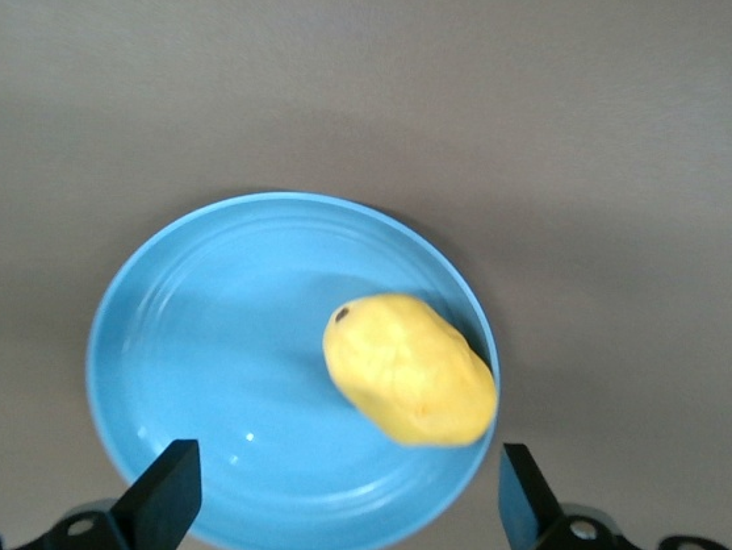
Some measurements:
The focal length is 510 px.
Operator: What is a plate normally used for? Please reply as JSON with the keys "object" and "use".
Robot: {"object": "plate", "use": "holding and serving food"}
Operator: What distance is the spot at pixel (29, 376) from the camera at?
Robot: 27.6 cm.
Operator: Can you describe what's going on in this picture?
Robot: A shiny blue plate sits on a plain grayish-brown surface, with a smooth yellow, lumpy object resting on its right side. The yellow object has a small dark spot near one end. Two dark gripper fingers reach in from the bottom corners of the view.
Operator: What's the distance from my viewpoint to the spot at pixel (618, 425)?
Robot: 27.7 cm.
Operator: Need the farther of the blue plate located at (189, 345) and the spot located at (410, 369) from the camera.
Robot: The blue plate.
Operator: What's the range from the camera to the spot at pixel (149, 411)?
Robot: 26.8 cm.
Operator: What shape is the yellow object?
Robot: A rounded, lumpy oval
